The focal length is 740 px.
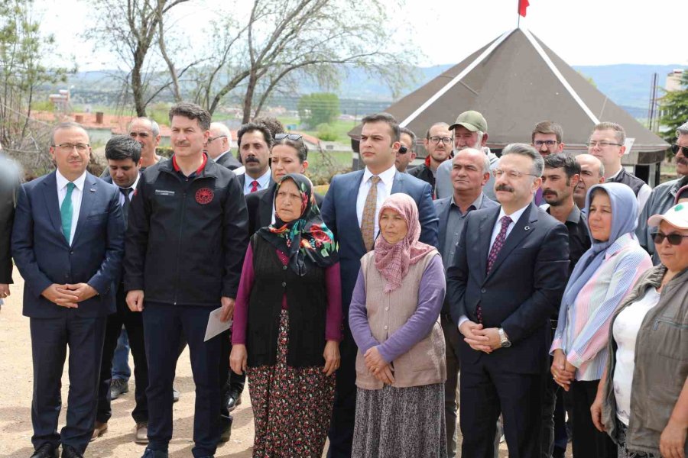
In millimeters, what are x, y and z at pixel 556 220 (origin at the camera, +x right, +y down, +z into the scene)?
(1184, -45, 4156)

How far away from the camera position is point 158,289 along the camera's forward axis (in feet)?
15.4

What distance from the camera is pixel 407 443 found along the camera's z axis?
13.6 feet

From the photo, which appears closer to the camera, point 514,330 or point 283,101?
point 514,330

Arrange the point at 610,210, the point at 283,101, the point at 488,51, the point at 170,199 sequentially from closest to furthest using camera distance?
the point at 610,210, the point at 170,199, the point at 488,51, the point at 283,101

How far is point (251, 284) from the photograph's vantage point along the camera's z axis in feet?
14.7

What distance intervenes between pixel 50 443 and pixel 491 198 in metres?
3.63

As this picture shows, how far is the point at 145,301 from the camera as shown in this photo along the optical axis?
15.6ft

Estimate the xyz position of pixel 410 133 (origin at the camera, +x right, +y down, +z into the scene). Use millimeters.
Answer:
(664, -964, 7480)

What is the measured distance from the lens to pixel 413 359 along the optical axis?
13.8ft

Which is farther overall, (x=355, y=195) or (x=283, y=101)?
(x=283, y=101)

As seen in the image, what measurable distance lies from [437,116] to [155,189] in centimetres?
714

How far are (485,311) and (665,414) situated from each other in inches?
44.5

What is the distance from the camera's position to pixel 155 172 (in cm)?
474

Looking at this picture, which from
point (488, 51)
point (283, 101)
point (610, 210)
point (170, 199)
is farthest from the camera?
point (283, 101)

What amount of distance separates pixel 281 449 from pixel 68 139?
7.90ft

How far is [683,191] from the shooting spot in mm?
4195

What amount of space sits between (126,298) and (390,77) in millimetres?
16764

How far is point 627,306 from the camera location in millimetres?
3557

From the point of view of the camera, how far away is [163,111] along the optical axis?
21703 mm

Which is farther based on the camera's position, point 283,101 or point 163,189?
point 283,101

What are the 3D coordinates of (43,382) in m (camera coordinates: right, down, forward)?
(-1.95, 0.99, 4.83)

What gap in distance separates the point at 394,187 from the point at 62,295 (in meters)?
2.20
